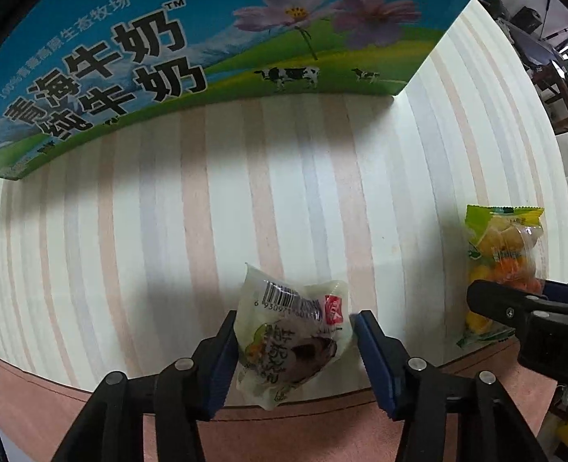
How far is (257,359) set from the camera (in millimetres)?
91

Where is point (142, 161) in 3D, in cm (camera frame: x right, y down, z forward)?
(-8.5, -4.3, 13.0)

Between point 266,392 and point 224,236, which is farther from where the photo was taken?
point 224,236

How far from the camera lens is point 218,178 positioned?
129 mm

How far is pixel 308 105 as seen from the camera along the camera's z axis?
0.425ft

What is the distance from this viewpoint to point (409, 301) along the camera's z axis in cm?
12.3

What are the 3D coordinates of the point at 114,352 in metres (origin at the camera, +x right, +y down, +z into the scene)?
(-0.111, 0.075, 0.121)

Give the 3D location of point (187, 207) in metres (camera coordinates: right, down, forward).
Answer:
(-0.052, -0.013, 0.128)

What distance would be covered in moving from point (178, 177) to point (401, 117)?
135mm

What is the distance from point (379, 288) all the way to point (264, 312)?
2.54 inches

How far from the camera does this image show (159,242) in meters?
0.127

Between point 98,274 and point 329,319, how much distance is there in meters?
0.140

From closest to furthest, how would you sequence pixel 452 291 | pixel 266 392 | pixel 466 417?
1. pixel 466 417
2. pixel 266 392
3. pixel 452 291

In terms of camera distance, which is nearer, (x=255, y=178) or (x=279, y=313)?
(x=279, y=313)

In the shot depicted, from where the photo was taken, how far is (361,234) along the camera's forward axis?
12.6cm

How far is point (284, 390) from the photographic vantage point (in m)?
0.094

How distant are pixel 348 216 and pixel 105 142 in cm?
16.2

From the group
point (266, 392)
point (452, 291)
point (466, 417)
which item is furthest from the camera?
point (452, 291)

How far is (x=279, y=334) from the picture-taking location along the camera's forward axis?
91mm

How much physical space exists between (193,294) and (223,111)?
0.338ft

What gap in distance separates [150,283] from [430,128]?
0.191 meters

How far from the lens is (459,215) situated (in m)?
0.126

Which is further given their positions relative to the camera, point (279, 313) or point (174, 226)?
point (174, 226)
